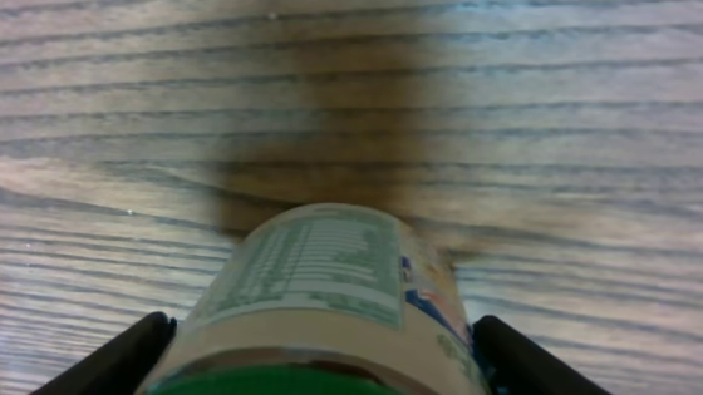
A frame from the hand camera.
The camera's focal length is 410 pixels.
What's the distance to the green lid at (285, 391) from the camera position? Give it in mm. 56 mm
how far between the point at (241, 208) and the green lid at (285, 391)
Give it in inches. 2.6 in
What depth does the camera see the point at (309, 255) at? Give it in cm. 8.5 cm
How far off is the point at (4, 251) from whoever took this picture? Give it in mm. 124 mm
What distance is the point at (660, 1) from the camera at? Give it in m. 0.090 m
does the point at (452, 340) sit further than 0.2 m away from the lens no
